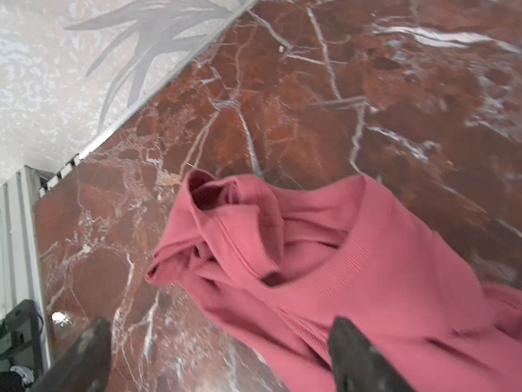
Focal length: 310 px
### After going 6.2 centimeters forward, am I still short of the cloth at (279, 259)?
yes

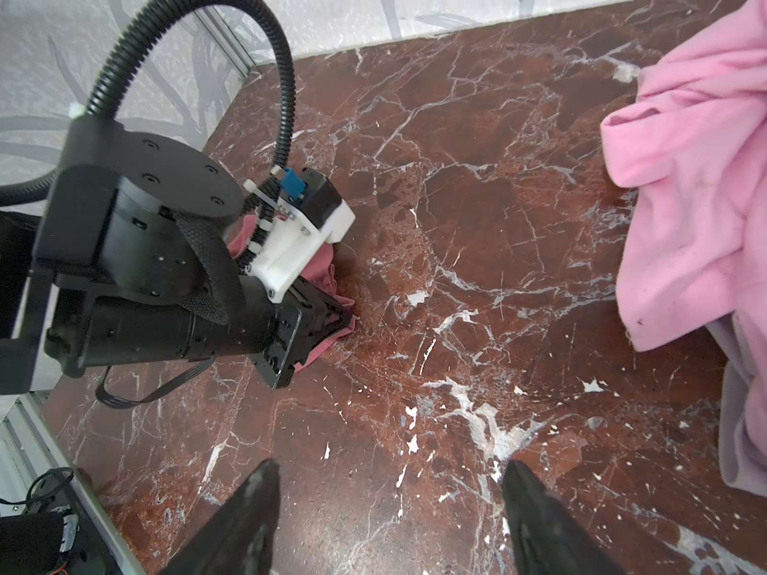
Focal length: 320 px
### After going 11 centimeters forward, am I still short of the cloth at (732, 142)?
yes

